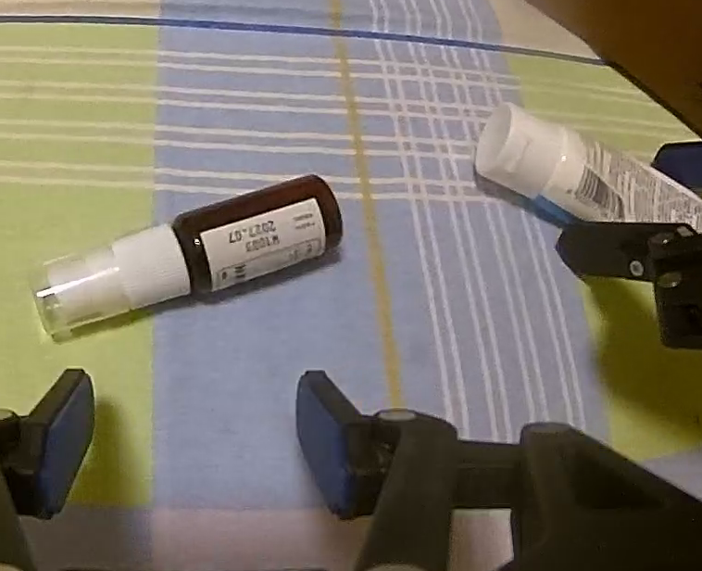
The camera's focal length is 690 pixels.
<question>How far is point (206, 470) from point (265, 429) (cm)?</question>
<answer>That's roughly 2.0 cm.</answer>
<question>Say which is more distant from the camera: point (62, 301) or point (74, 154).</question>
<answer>Point (74, 154) is farther.</answer>
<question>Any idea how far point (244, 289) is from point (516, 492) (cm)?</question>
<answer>12.4 cm</answer>
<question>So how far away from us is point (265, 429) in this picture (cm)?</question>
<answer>It's 18.8 cm away.</answer>
